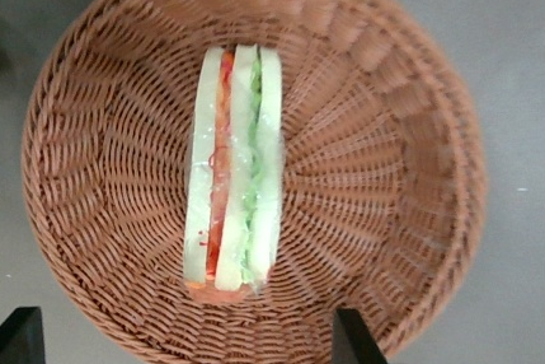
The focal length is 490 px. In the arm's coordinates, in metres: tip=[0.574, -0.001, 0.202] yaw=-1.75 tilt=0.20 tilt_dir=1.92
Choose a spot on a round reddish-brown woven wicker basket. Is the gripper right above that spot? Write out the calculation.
Round reddish-brown woven wicker basket: pixel (379, 225)
Where the gripper would land: (236, 207)
Gap right in the image ≈ 0.086 m
Gap up in the image ≈ -0.044 m
Image right, in the arm's axes = (cos(yaw), sin(yaw)) = (cos(-1.75), sin(-1.75)) = (-0.178, -0.984)
Image up, in the arm's axes = (-sin(yaw), cos(yaw)) = (0.984, -0.178)
Move = gap right · image right + gap up · image up = 0.086 · (-0.178, -0.984) + (-0.044) · (0.984, -0.178) = (-0.059, -0.077) m
New position = tip + move = (0.574, -0.001) + (-0.059, -0.077) = (0.515, -0.078) m
Distance to move = √((-0.059)² + (-0.077)²) = 0.097 m
Lined up (within 0.02 m)? 0.097 ≥ 0.02, so no
